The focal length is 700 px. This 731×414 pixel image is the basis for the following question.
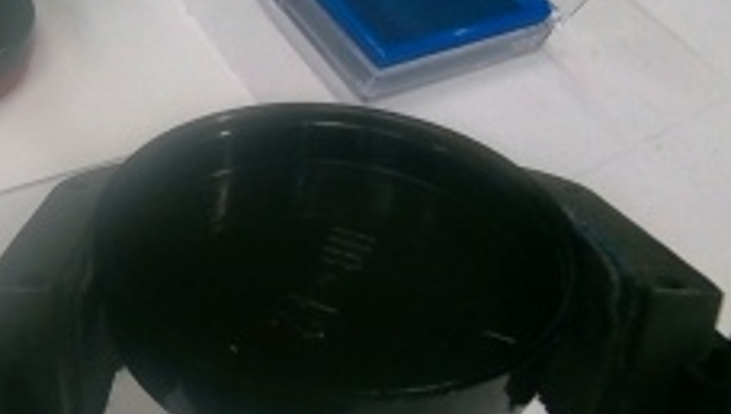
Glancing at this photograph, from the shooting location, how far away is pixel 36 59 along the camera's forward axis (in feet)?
0.621

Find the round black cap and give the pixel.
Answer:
(335, 280)

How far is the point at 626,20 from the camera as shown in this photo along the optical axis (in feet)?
1.006

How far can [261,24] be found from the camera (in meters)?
0.231

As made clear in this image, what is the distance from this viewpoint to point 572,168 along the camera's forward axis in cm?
23.6

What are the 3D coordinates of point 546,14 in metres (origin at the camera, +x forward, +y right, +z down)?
(0.258, 0.062, -0.068)

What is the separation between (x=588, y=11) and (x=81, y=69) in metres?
0.207

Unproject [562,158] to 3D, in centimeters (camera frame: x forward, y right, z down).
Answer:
(23.8, 6.2, -1.6)

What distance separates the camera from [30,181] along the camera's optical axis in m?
0.165

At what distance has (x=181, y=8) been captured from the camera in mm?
223

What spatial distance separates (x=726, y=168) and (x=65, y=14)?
229 millimetres

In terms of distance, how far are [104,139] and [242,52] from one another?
0.059 m

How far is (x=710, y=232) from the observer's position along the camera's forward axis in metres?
0.237

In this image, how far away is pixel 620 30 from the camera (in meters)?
0.300
